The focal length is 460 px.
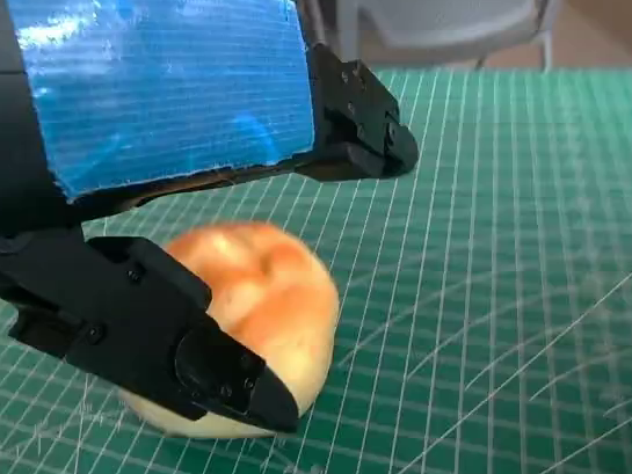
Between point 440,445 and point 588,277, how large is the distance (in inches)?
3.52

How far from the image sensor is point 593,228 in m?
0.19

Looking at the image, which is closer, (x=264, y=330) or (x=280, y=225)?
(x=264, y=330)

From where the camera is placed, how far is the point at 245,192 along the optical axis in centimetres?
23.7

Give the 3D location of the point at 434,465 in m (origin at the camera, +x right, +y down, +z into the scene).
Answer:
(0.035, 0.068, 0.135)

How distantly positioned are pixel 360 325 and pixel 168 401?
98 mm

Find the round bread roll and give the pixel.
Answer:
(248,329)

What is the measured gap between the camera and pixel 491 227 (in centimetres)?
19.8

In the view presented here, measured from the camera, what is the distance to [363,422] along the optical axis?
147 mm

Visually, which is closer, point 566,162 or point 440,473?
point 440,473

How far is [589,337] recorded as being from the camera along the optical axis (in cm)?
15.7

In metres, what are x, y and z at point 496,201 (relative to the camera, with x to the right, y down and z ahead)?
(0.083, -0.017, 0.209)

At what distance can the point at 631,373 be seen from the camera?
14.6 centimetres

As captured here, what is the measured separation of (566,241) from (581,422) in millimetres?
77

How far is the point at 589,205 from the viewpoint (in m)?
0.20

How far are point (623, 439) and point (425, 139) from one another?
0.540 ft

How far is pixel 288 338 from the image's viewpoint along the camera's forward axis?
0.13 meters
